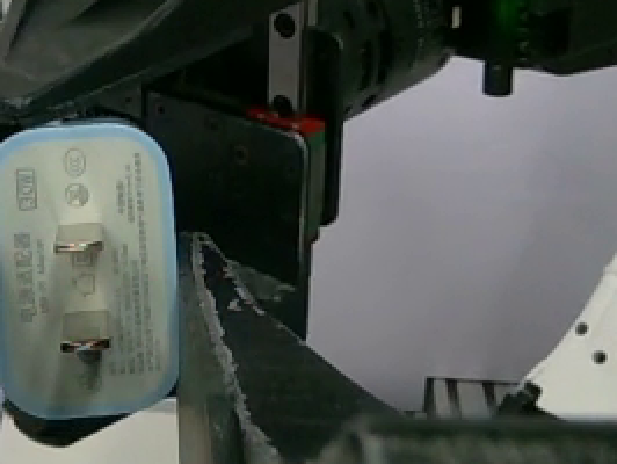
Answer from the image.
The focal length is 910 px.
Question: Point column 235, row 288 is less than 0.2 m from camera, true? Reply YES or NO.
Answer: YES.

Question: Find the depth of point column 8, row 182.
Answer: 0.127 m.

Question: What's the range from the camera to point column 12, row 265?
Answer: 0.127 m.

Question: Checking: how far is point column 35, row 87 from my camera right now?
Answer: 0.144 m.

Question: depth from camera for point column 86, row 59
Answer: 0.153 m.

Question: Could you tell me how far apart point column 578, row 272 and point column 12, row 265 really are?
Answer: 0.707 m.

